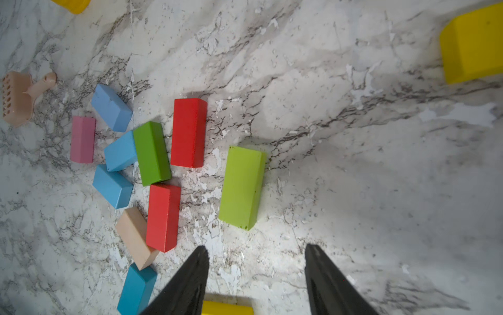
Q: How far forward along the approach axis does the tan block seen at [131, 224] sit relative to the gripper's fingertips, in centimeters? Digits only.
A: 8.1
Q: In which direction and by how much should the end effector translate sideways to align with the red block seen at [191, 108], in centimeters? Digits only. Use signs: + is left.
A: +5.9
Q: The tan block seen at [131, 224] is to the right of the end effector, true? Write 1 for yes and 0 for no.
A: 0
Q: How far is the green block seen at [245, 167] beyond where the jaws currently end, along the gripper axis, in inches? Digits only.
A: 2.3
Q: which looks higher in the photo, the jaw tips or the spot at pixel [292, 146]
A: the spot at pixel [292, 146]
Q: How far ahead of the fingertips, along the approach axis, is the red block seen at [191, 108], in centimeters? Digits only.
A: 10.2
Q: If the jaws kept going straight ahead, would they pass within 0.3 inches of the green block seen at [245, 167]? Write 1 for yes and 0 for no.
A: 0
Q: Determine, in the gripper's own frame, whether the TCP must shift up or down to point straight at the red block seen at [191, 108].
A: up
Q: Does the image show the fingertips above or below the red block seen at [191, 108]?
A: below
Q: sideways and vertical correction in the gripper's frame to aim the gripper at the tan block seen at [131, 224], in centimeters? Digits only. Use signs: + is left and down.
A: (+13.7, +6.5)
